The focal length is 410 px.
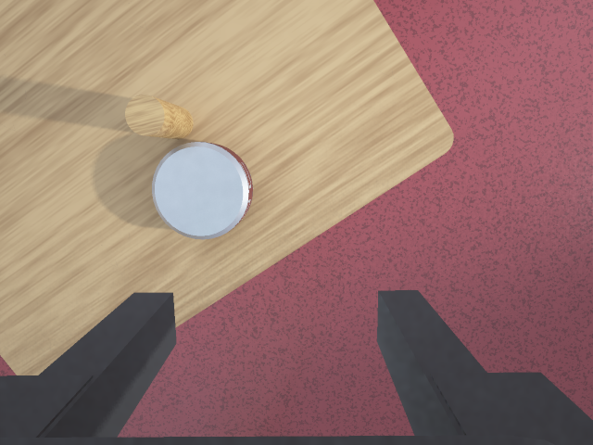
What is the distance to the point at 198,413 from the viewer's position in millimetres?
426

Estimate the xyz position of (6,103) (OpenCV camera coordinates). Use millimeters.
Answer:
(-270, -111, 380)

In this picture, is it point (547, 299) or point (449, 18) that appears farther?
point (547, 299)

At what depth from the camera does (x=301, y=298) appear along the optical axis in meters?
0.400

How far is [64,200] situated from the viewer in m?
0.393

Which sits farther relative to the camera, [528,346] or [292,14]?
[528,346]

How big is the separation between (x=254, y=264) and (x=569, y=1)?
0.359m

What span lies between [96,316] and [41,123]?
7.60 inches

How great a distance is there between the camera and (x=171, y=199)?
0.353 metres

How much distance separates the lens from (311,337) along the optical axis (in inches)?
16.01

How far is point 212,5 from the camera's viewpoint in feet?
1.174

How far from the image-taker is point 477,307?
39.4 centimetres

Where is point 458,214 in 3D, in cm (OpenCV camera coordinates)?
(15.1, -0.7, 38.0)

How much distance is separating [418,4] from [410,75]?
0.194 ft

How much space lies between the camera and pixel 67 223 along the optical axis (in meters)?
0.397

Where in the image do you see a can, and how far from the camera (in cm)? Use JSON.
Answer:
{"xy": [202, 190], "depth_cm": 35.0}

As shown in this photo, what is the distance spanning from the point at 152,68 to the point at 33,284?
0.244 metres

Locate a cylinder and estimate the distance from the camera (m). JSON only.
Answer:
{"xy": [157, 118], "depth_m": 0.304}
